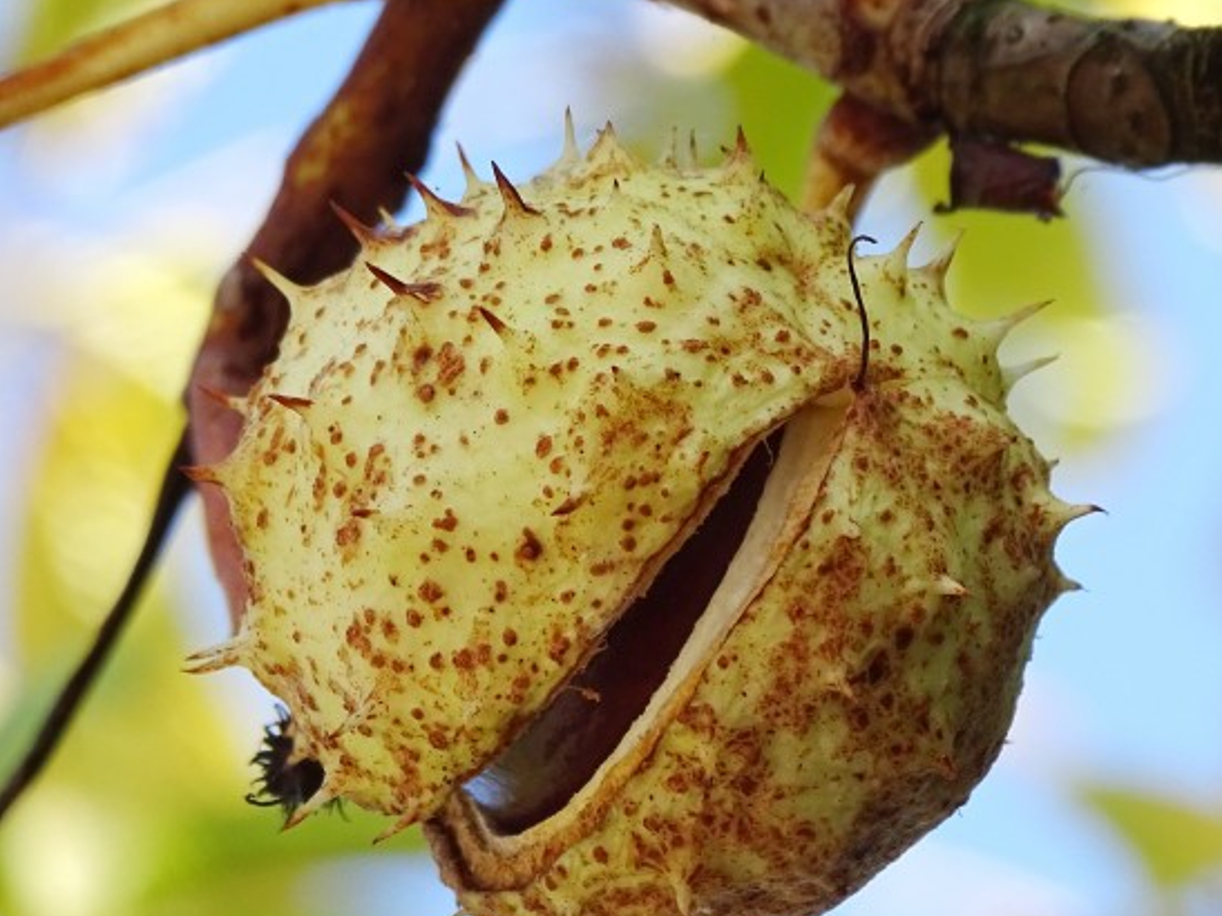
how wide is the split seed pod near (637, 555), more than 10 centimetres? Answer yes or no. no
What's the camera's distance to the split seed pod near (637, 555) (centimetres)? approx. 22.3 centimetres
